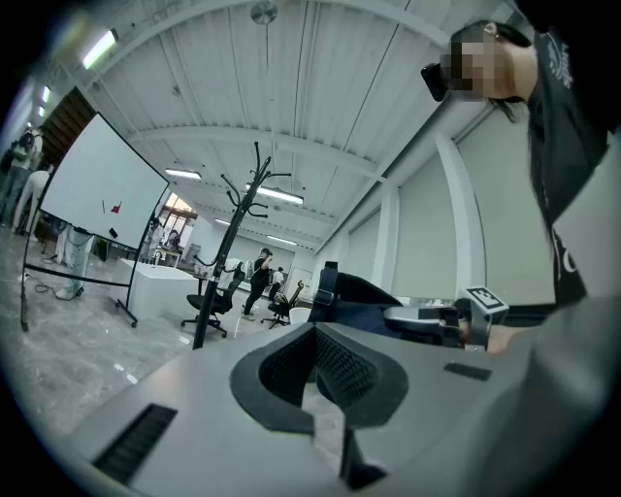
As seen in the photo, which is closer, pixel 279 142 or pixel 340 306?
pixel 340 306

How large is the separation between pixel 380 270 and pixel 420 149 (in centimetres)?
143.9

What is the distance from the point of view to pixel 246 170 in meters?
2.737

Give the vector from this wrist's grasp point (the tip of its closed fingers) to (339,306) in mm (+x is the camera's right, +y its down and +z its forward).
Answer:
(27, 22, 75)

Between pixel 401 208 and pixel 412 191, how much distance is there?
251 mm

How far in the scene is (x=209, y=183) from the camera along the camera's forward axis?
351.6 cm

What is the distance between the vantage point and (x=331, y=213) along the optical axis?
3.605m

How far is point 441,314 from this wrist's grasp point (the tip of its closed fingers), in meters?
0.180

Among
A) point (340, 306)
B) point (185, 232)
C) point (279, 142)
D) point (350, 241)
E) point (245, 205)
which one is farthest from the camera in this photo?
point (185, 232)

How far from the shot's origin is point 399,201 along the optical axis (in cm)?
172.2

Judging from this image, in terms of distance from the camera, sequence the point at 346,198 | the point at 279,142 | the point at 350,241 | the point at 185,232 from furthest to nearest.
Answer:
1. the point at 185,232
2. the point at 350,241
3. the point at 346,198
4. the point at 279,142

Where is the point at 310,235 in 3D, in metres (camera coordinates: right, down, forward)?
(-0.094, -0.481, 5.106)

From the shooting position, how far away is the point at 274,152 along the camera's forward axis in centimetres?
192.0

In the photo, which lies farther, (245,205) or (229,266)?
(229,266)

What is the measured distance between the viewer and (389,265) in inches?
59.28

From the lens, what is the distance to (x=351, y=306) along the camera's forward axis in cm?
18.6

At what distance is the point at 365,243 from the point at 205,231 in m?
5.405

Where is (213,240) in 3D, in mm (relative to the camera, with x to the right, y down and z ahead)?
(-3574, -320, 4721)

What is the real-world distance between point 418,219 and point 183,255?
677.9 cm

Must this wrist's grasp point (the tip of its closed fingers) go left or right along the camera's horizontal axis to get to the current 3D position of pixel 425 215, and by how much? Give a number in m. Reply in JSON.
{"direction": "right", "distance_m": 1.101}

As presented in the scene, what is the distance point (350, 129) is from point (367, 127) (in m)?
0.209

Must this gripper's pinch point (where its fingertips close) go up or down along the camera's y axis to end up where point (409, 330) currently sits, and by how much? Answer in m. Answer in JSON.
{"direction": "down", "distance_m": 0.059}

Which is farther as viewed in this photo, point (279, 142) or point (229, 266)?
point (229, 266)

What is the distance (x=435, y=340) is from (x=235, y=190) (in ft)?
3.199

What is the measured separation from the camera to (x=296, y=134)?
1.767 metres

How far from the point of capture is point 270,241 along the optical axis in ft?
16.557

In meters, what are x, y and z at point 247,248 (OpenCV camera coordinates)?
(-2.307, -0.003, 4.966)
